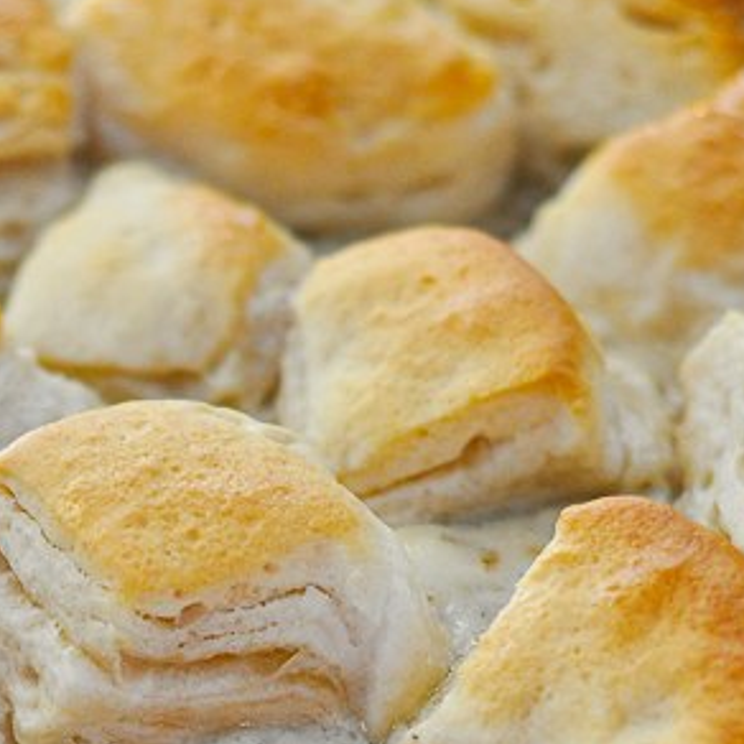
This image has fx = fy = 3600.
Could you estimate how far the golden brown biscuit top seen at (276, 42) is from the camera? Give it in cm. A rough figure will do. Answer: 49
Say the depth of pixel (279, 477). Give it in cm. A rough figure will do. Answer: 42
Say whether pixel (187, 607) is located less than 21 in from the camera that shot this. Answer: Yes.
